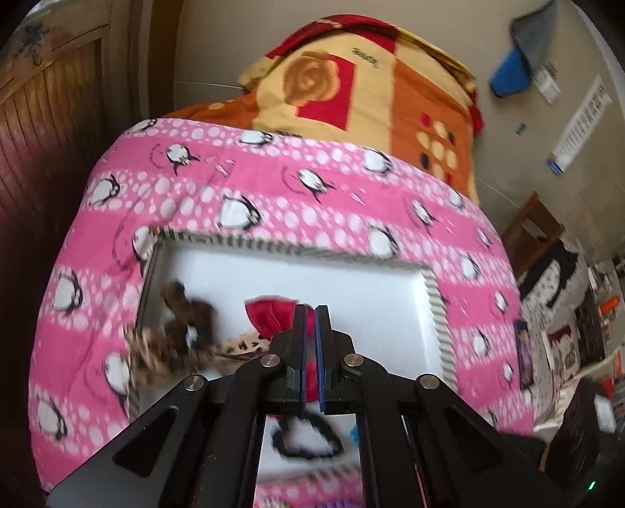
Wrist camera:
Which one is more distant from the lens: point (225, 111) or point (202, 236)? point (225, 111)
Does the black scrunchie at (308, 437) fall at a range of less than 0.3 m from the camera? yep
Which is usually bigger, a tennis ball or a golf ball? A tennis ball is bigger than a golf ball.
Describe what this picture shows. A black gripper reaches over a white tray holding hair ties and a red item, set on a pink cloth with a penguin print, with an orange and yellow blanket behind it.
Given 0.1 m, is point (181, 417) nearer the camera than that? yep
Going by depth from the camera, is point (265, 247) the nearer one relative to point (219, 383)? nope
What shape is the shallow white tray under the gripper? Rectangular
